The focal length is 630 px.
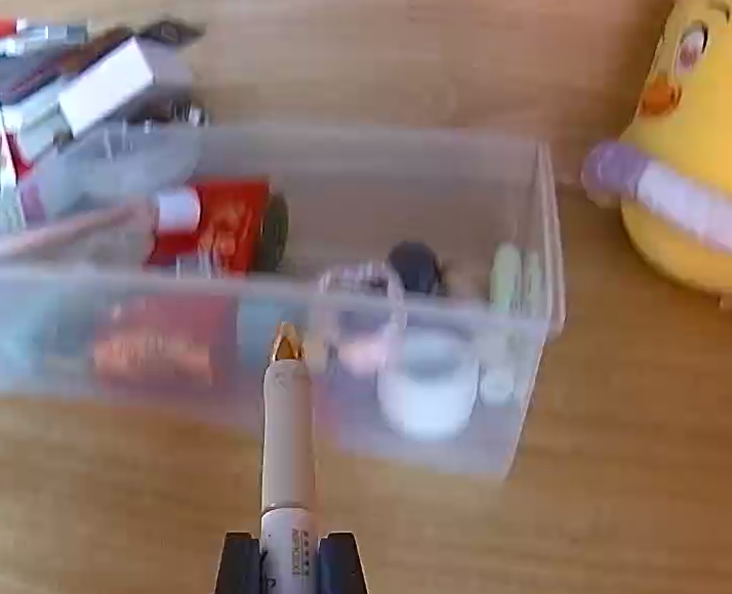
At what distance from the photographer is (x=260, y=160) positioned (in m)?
0.338

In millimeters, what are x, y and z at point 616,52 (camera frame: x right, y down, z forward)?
(169, -166, 377)

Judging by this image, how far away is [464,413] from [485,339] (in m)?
0.033

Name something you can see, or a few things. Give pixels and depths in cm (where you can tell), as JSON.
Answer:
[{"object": "white pen", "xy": [285, 437], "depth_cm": 13.3}, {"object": "clear plastic bin", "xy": [252, 294]}]

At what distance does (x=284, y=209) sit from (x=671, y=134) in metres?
0.207

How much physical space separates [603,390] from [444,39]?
0.257 meters

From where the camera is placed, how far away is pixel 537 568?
0.189 m

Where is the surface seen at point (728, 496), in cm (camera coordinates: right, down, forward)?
(14.4, 7.0, 20.9)

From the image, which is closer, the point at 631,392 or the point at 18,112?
the point at 631,392

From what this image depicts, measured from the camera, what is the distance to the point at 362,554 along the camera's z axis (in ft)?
0.641

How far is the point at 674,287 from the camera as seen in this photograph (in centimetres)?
33.0

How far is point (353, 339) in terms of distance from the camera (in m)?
0.198

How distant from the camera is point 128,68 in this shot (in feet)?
1.215

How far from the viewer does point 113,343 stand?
22.6cm

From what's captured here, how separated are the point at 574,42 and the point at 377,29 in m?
0.130

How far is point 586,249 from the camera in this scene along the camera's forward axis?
36.3cm

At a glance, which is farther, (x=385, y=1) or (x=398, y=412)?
(x=385, y=1)

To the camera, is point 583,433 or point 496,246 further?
point 496,246
